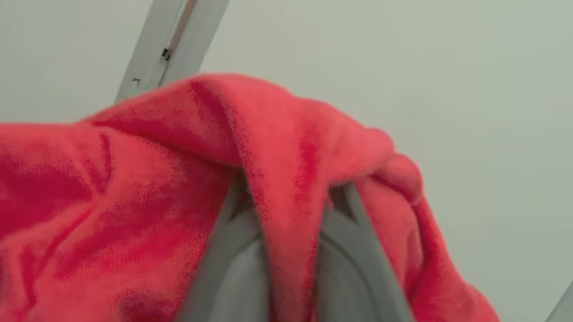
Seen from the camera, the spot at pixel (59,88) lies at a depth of 61.4cm.
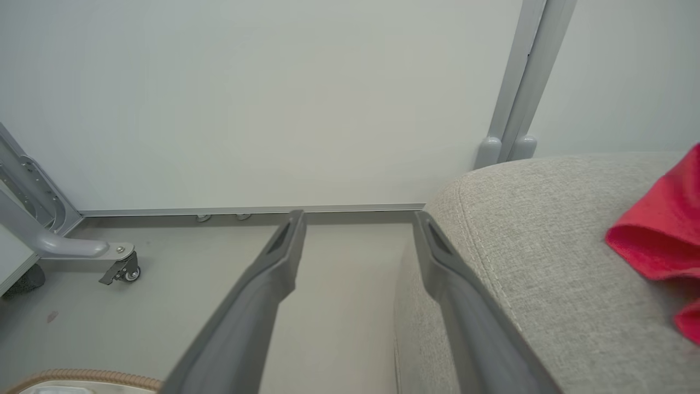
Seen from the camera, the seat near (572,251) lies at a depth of 15.3cm.
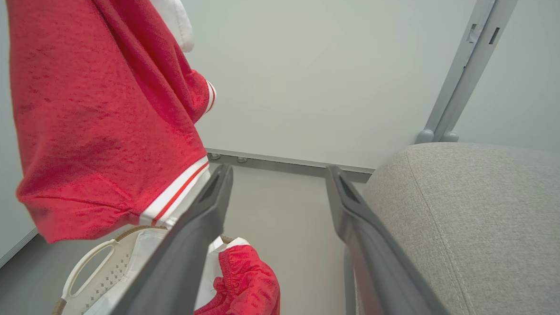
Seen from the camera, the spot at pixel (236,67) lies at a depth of 62.3cm.
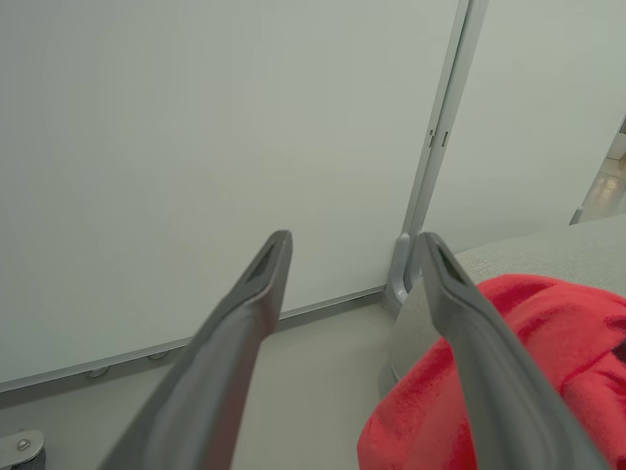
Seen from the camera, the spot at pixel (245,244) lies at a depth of 60.4cm.
